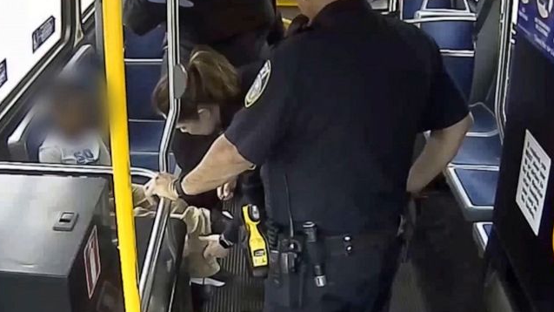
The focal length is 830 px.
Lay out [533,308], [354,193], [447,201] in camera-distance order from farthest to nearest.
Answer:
[447,201], [354,193], [533,308]

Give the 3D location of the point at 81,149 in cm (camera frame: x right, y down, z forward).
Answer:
(-63, -2, 267)

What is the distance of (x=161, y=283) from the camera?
6.88 feet

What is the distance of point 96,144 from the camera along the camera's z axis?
7.99 ft

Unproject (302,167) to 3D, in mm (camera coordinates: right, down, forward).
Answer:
(65, 30, 2162)

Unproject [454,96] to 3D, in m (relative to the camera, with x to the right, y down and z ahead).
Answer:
(0.48, -0.16, 2.30)

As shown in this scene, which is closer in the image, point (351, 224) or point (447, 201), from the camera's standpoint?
point (351, 224)

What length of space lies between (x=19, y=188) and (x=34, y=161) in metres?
1.18

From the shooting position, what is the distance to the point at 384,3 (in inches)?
282

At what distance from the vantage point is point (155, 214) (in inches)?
76.6

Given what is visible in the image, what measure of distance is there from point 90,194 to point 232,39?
5.40 feet

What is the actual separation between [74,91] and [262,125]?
619 mm

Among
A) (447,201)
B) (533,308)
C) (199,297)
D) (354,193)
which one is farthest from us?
(447,201)

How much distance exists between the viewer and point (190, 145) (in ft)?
10.0

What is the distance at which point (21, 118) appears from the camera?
3.10m

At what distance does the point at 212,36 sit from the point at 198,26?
0.07 meters

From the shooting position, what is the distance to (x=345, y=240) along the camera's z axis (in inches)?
88.0

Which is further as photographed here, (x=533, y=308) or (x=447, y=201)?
(x=447, y=201)

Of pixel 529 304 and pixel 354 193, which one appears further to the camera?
pixel 354 193

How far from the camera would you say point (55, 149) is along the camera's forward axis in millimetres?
2842

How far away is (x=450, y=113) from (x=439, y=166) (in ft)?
0.69

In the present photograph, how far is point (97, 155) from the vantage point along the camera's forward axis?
2622 mm

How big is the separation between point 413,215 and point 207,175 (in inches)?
27.0
